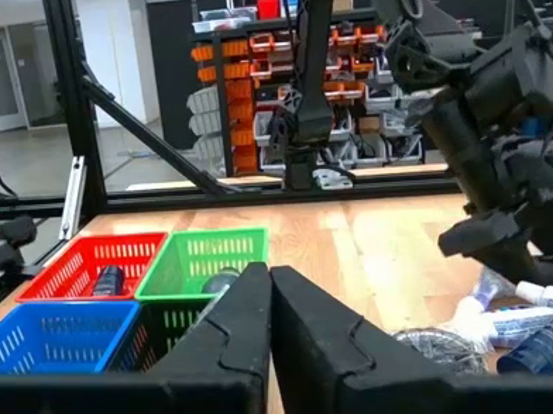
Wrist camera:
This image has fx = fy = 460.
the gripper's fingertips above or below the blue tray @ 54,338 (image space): Above
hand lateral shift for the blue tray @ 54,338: Left: 160 millimetres
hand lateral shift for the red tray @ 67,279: Left: 183 millimetres
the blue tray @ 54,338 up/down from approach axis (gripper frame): Down: 200 millimetres
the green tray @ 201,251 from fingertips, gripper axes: Left: 36 millimetres, then down: 182 millimetres, then forward: 374 millimetres
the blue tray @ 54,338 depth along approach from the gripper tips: 238 millimetres
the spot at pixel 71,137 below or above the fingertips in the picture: Above
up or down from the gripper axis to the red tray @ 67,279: Down
